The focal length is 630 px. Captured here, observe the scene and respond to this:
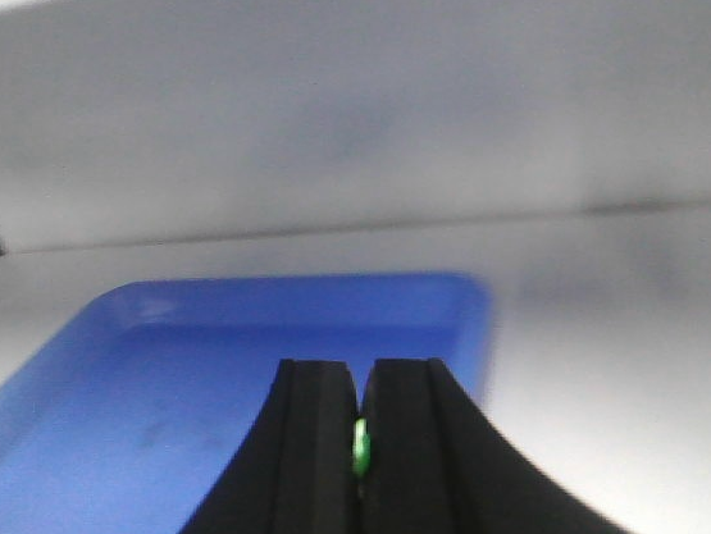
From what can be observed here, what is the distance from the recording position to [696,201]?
49.0 cm

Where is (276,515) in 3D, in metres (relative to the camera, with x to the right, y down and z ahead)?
(-0.009, 0.030, 0.078)

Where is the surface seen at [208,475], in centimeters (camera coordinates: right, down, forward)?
(-8.2, 11.6, 36.0)

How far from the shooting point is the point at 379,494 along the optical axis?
0.08 m

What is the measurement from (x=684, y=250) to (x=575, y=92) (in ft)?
0.46

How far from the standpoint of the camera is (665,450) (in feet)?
1.00

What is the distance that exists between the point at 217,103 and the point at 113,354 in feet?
0.78

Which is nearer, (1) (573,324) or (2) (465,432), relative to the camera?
(2) (465,432)

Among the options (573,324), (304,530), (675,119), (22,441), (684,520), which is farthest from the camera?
(675,119)

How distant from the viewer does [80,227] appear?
70.8cm

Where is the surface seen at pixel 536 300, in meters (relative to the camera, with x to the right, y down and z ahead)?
(0.121, 0.022, 0.427)

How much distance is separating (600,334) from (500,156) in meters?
0.19

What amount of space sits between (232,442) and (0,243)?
528 mm

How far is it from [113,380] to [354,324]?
17.9 cm

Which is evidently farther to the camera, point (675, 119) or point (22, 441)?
point (675, 119)

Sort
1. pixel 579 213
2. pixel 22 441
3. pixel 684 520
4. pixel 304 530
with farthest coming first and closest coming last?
pixel 579 213
pixel 22 441
pixel 684 520
pixel 304 530

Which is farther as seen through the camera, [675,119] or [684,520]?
[675,119]

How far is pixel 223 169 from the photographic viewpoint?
60.9 centimetres

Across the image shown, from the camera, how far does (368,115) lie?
0.54m

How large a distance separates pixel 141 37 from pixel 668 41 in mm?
428

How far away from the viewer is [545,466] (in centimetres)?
30.9

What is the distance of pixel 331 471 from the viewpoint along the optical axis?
86 mm

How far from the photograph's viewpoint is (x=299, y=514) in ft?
0.26
